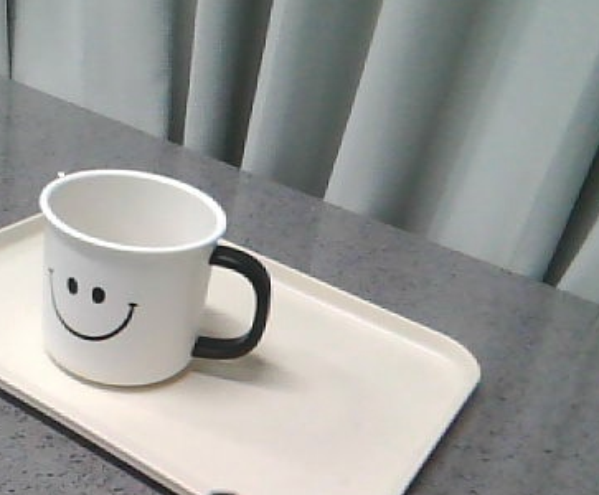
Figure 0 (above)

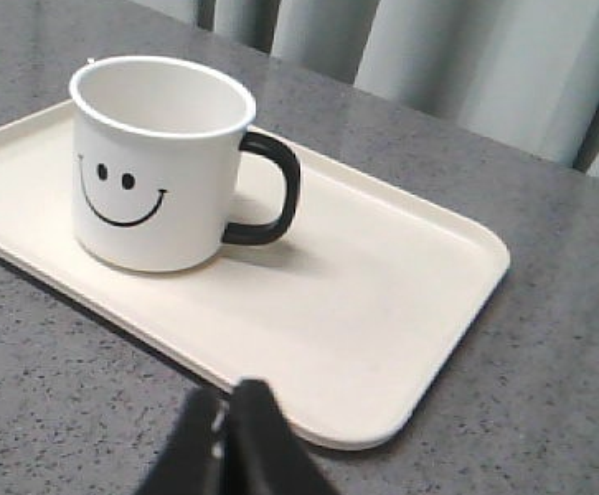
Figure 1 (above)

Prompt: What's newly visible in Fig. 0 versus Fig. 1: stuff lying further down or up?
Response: up

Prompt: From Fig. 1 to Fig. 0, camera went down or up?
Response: up

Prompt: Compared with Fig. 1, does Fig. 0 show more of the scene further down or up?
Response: up

